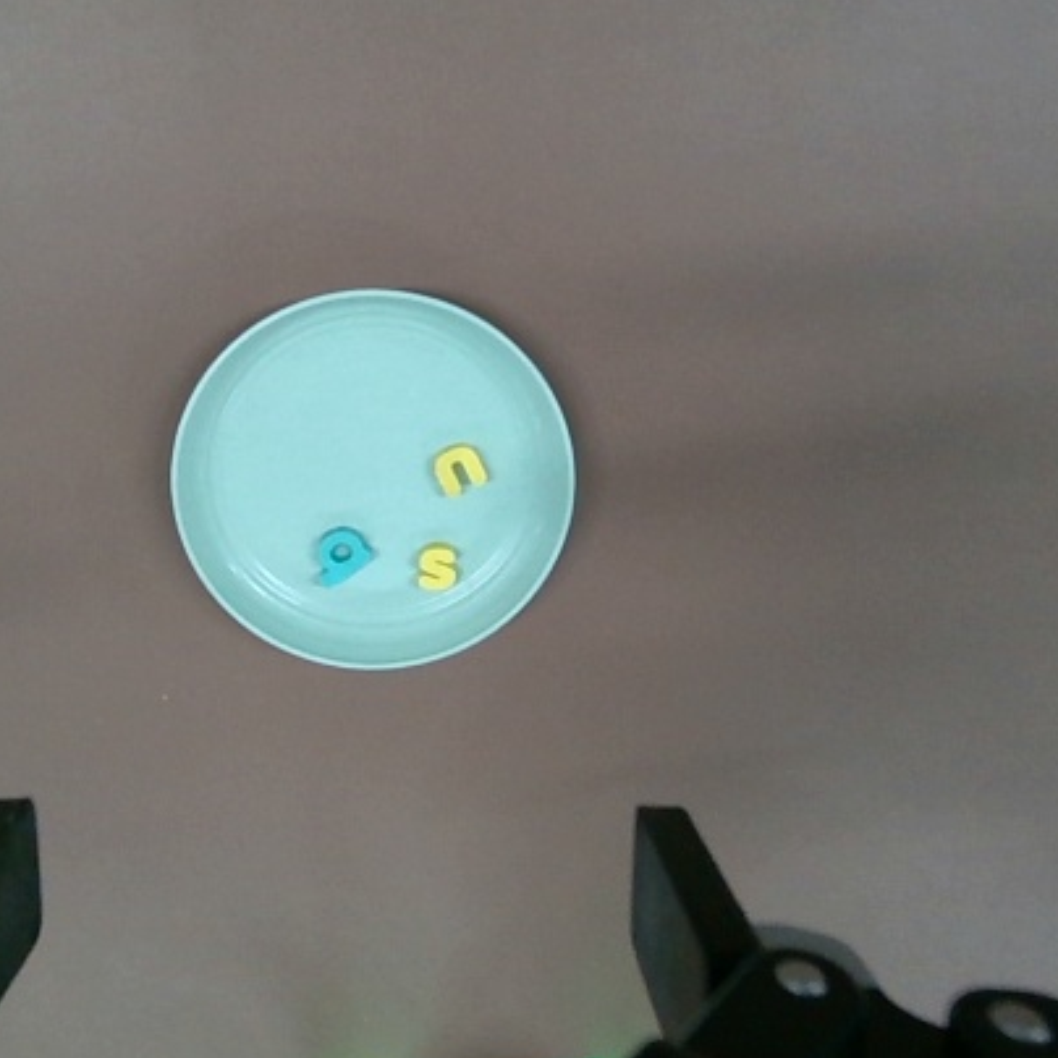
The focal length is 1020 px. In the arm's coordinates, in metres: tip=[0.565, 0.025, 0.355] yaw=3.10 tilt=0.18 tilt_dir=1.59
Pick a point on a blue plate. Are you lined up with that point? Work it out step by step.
Blue plate: pixel (373, 456)
Spot straight below the gripper: (374, 373)
Error right in the image: about -0.001 m
Error up in the image: about -0.043 m
Image right, in the arm's axes = (cos(yaw), sin(yaw)) = (cos(3.10), sin(3.10)) = (-0.999, 0.042)
Image up, in the arm's axes = (-sin(yaw), cos(yaw)) = (-0.042, -0.999)
Move = error right * image right + error up * image up = -0.001 * (-0.999, 0.042) + (-0.043) * (-0.042, -0.999) = (0.003, 0.043) m
New position = tip + move = (0.565, 0.025) + (0.003, 0.043) = (0.568, 0.068) m
Distance to move = sqrt(0.003^2 + 0.043^2) = 0.043 m
Lined up (within 0.02 m)? 0.043 >= 0.02, so no
